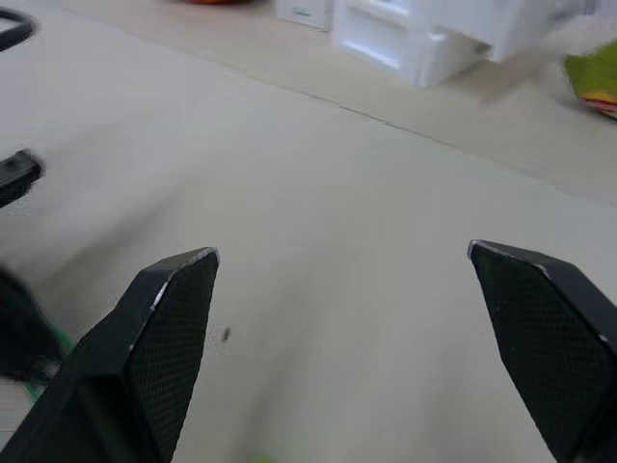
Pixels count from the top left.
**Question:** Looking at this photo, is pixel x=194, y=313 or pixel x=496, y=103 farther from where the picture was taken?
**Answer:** pixel x=496, y=103

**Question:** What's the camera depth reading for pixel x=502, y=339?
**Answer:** 89 mm

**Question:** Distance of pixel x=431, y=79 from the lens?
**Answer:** 355 mm

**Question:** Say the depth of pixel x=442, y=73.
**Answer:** 362 mm

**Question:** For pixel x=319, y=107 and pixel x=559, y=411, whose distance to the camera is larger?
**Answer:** pixel x=319, y=107

